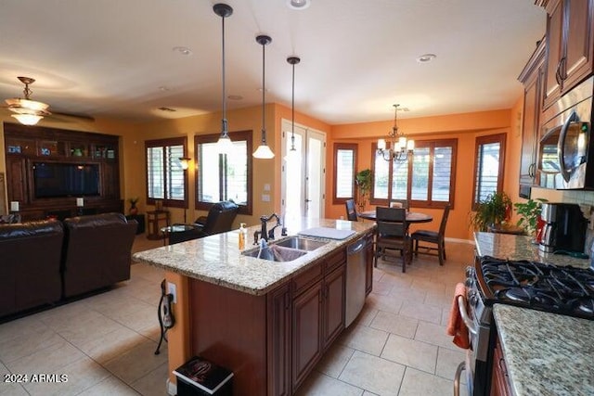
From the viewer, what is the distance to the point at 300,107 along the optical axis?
198 inches

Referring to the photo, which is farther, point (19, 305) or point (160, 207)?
point (160, 207)

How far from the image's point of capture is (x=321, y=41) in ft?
8.52

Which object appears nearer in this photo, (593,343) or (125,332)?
(593,343)

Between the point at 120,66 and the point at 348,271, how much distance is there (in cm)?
344

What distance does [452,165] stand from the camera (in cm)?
600

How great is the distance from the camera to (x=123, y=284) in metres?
3.70

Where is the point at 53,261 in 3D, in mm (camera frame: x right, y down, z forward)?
(-2542, 659, 2932)

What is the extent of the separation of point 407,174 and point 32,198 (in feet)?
25.4

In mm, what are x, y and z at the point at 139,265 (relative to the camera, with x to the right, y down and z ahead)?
(-2491, 1073, 4449)

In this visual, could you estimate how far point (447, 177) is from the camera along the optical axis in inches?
239

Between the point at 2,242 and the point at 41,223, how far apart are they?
34cm

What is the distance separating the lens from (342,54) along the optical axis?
9.36ft

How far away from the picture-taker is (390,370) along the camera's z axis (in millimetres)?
2146

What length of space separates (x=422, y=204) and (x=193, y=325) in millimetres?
5773

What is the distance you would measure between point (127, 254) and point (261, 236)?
2.20 m

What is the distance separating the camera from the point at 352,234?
2.69m

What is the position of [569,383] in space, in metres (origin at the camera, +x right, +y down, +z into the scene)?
(0.72, 0.49, 0.75)

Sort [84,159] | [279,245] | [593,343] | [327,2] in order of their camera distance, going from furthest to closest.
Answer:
[84,159], [279,245], [327,2], [593,343]

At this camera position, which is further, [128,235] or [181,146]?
[181,146]

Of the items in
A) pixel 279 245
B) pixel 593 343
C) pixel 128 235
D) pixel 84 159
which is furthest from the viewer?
pixel 84 159

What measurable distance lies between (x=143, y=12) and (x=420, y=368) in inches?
138

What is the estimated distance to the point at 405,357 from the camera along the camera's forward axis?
2.30 meters
